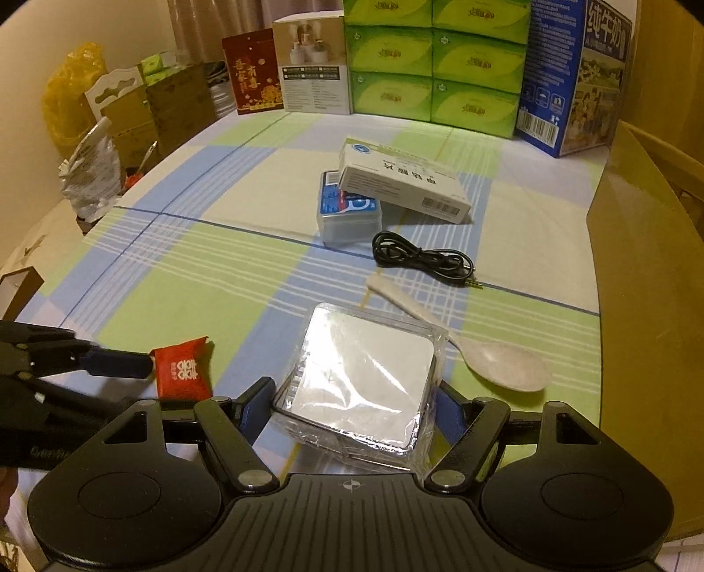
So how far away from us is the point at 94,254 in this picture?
0.308 meters
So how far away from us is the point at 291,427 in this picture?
0.120 meters
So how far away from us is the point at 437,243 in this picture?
0.275 meters
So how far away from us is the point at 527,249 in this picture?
0.267 meters
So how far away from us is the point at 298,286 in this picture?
0.254 meters
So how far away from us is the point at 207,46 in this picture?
1.154 meters
